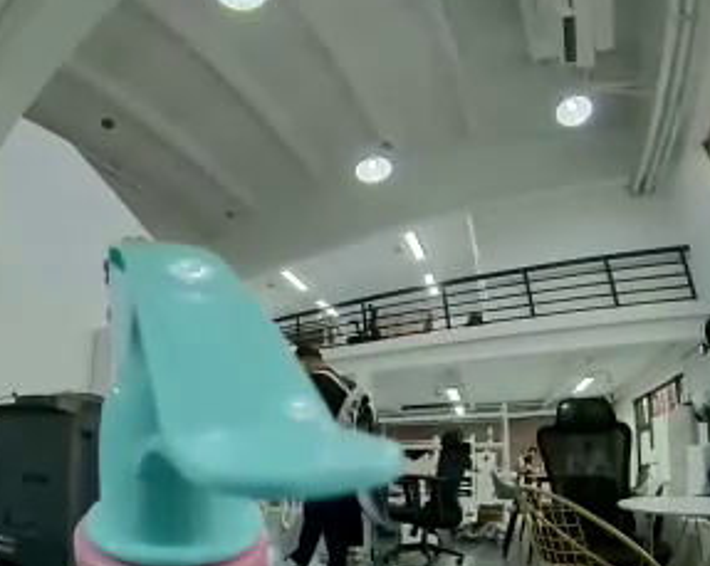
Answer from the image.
farther object (the point at [431, 557] | the point at [355, 250])	the point at [355, 250]
which farther the point at [241, 152] or the point at [68, 344]	the point at [241, 152]
the point at [362, 371] distance to camera	6.09 meters
the point at [77, 255] depth (from camera)	2.53 meters
the point at [154, 174] depth estimate	6.03 meters
measured distance the point at [77, 255] to the point at [431, 557]	3.87 meters
the point at [68, 344] ↔ the point at [154, 174] distance	4.70 meters
